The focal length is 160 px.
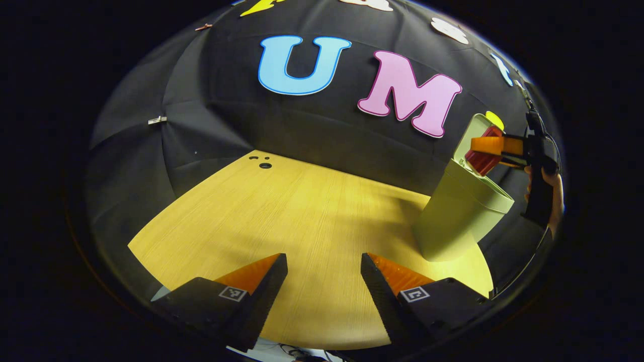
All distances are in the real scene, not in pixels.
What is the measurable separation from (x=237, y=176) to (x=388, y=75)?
0.685 meters

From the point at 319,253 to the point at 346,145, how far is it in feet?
1.509

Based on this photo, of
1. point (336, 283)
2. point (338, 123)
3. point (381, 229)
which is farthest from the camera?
point (338, 123)

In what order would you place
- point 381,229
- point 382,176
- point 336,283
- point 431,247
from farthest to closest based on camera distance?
point 382,176 → point 381,229 → point 431,247 → point 336,283

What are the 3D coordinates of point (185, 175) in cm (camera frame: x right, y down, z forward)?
(-67.3, -5.6, 57.8)

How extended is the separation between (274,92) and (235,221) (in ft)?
1.734

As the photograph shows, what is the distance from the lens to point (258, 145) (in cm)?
68.6

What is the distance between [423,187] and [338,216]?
0.470m

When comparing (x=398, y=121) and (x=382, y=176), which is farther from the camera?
(x=382, y=176)

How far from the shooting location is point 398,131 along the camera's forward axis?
20.66 inches

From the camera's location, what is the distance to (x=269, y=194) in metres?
0.502

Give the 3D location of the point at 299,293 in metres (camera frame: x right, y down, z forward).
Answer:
(-0.047, 0.244, 0.251)

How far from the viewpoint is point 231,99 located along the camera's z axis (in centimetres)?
51.7

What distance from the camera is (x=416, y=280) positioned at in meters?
0.085

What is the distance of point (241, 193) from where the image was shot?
472 millimetres

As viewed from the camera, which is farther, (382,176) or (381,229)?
(382,176)

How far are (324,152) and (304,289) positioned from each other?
55.9cm

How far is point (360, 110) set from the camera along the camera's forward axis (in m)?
0.505

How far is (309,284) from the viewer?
27.5 centimetres

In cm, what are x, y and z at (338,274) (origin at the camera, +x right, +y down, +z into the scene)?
(3.5, 22.7, 30.9)

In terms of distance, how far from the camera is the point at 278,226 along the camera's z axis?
1.308 feet

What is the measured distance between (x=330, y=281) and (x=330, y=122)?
57.0 cm

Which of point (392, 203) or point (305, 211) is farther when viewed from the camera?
point (392, 203)
